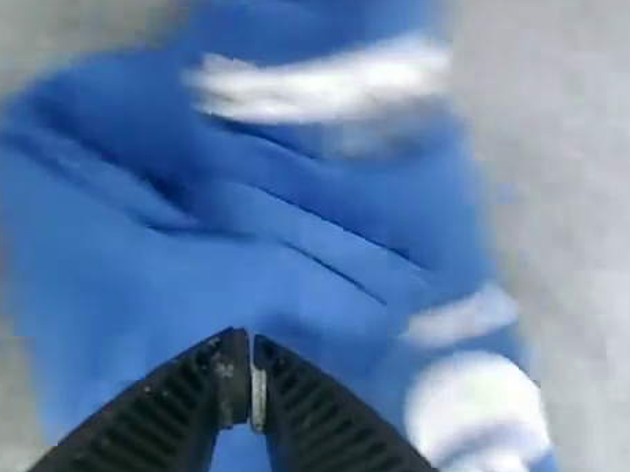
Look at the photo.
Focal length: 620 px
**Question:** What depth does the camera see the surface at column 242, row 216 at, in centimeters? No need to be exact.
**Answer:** 14 centimeters

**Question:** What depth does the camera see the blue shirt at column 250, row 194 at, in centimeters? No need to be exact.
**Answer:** 14 centimeters

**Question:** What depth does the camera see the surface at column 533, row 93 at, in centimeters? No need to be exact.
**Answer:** 17 centimeters

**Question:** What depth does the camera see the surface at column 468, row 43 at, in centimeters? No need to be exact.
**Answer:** 16 centimeters

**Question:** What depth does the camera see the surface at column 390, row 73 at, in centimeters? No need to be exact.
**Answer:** 14 centimeters

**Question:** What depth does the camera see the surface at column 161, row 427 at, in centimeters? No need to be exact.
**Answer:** 10 centimeters

